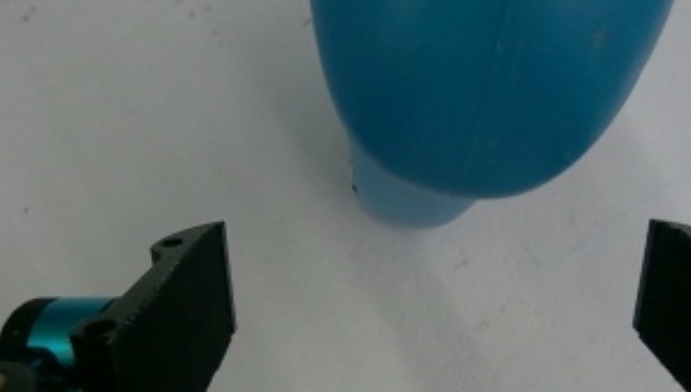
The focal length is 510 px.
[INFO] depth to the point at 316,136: 0.224 metres
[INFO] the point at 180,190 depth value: 0.224 metres
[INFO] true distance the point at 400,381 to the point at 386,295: 0.037 metres
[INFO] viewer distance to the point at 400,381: 0.211 metres
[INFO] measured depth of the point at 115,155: 0.227 metres
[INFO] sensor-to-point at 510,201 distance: 0.217 metres
